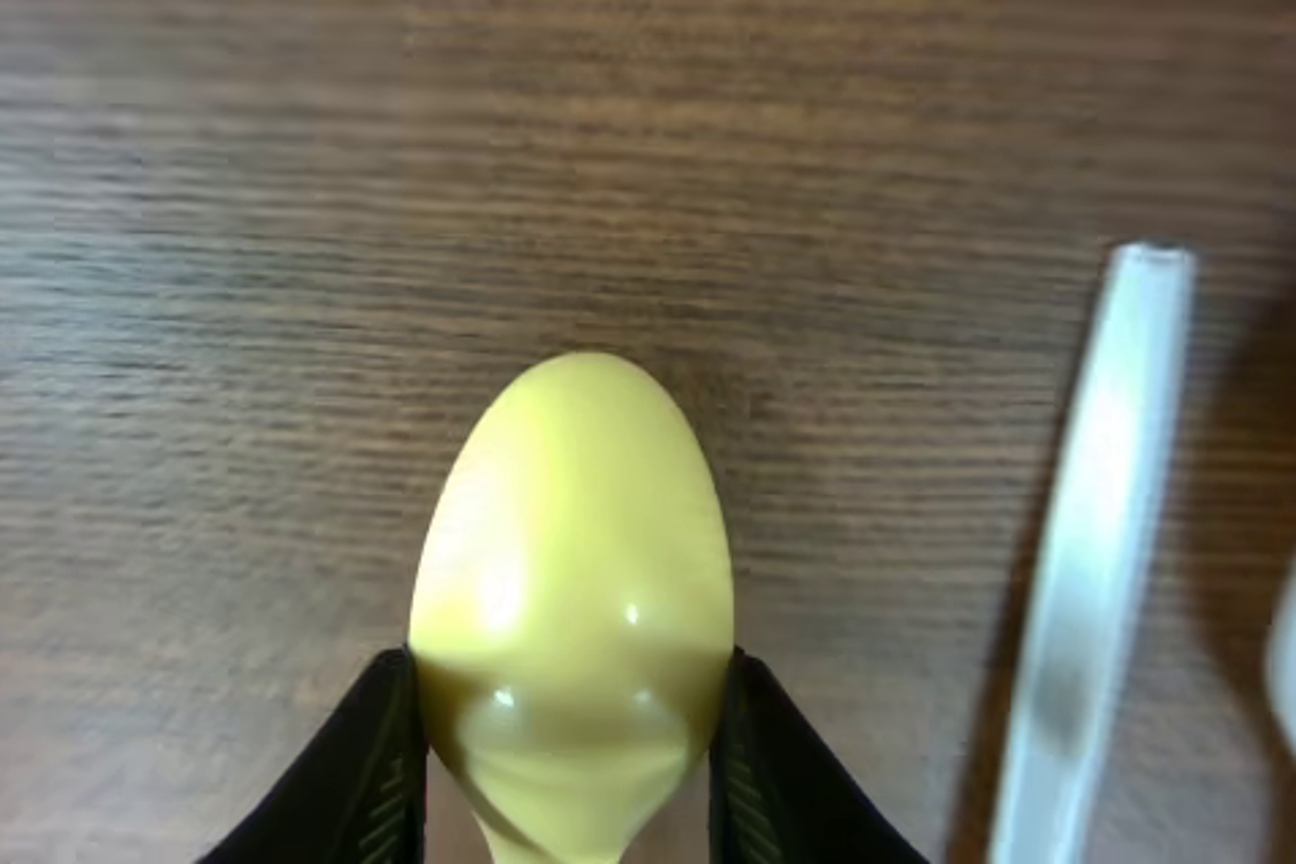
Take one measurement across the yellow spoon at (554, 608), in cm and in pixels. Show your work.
Real span ~ 3.3 cm
Opposite edges: (414, 608), (732, 608)
Apparent span = 732 - 414 = 318 px
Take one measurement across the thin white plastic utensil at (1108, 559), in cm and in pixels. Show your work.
Real span ~ 1.3 cm
Opposite edges: (1041, 547), (1145, 567)
Apparent span = sqrt((1145 - 1041)**2 + (567 - 547)**2) = 106 px
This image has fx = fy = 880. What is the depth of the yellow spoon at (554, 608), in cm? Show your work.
Depth = focal length * real span / apparent span = 880 * 3.3 / 318 = 9.1 cm
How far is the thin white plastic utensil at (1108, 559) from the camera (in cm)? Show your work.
Depth = focal length * real span / apparent span = 880 * 1.3 / 106 = 10.8 cm
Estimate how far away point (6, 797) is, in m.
0.12
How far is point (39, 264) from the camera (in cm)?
11.1
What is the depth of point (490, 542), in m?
0.09
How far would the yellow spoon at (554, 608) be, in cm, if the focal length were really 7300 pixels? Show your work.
Depth = focal length * real span / apparent span = 7300 * 3.3 / 318 = 75.8 cm
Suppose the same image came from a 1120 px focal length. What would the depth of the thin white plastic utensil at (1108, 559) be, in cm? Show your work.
Depth = focal length * real span / apparent span = 1120 * 1.3 / 106 = 13.7 cm
